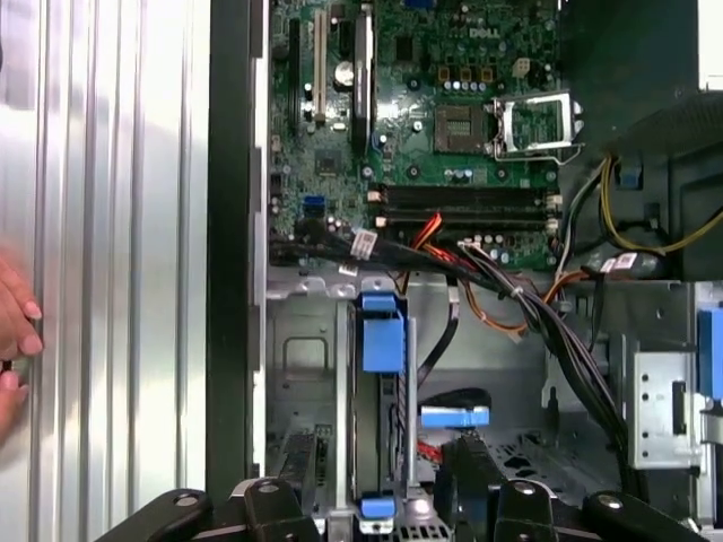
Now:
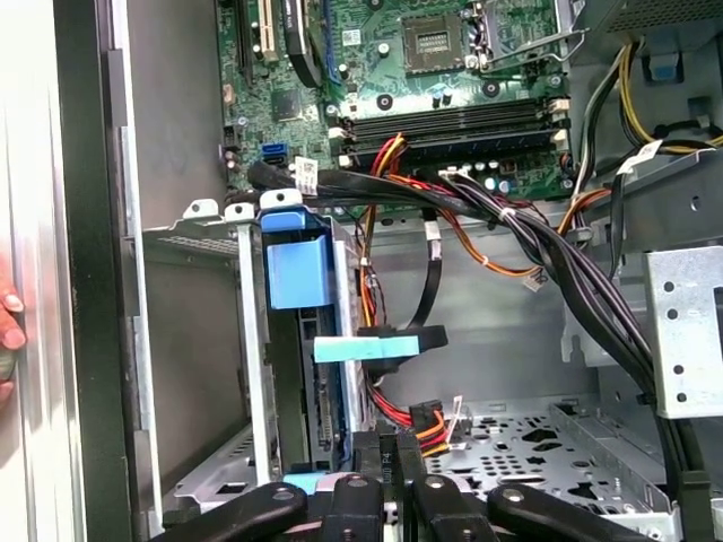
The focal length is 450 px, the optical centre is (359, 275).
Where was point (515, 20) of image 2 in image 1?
[525, 120]
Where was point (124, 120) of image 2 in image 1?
[258, 207]
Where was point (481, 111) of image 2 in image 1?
[493, 192]
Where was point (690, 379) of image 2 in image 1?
[652, 442]
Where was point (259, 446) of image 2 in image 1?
[340, 475]
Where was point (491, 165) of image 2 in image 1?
[497, 239]
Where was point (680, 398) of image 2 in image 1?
[644, 454]
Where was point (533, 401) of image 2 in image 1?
[505, 431]
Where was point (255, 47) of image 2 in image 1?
[306, 107]
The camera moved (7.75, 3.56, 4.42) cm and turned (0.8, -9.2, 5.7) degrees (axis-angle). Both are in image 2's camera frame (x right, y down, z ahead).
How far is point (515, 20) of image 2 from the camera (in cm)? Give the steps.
Same point in image 1: (525, 120)
Lens distortion: small
With the camera's turn undone = (525, 120) rotated by (-0.8, 9.2, -5.7) degrees = (594, 95)
Disparity in x = 594 − 515 = 79 px
Pixels from centre = 594 − 359 = 235 px
Depth = (focal length × move right − pixels from centre × move ahead) / disparity = (450 × 7.75 − 235 × 4.42) / 79 = (3487.5 − 1038.7) / 79 = 2448.8 / 79 = 31.0 cm
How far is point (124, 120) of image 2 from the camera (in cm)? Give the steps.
Same point in image 1: (258, 207)
Lens distortion: small
With the camera's turn undone = (258, 207) rotated by (-0.8, 9.2, -5.7) degrees = (326, 221)
Disparity in x = 326 − 124 = 202 px
Pixels from centre = 326 − 359 = -33 px
Depth = (focal length × move right − pixels from centre × move ahead) / disparity = (450 × 7.75 − (-33) × 4.42) / 202 = (3487.5 − (-145.86)) / 202 = 3633.36 / 202 = 18.0 cm
